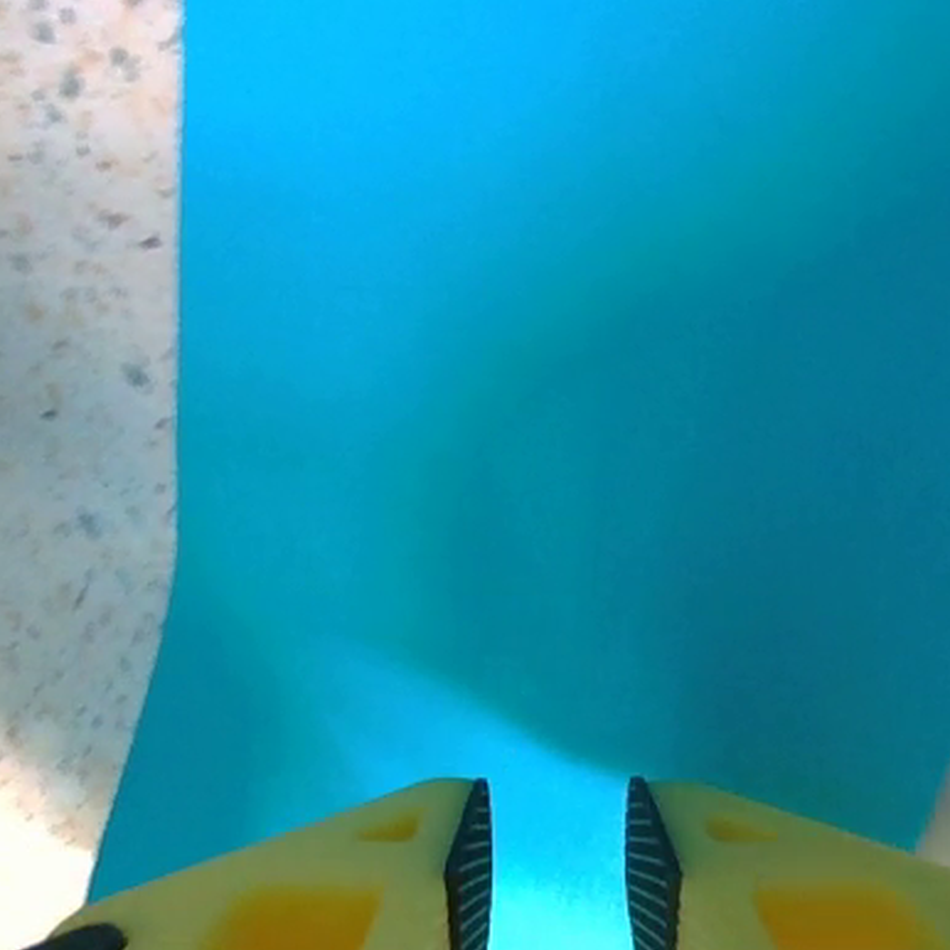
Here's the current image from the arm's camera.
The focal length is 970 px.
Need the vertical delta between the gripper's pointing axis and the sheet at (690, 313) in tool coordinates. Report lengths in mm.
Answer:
47 up
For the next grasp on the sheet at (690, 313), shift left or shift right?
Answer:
right
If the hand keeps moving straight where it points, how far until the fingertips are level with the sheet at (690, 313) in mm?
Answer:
14
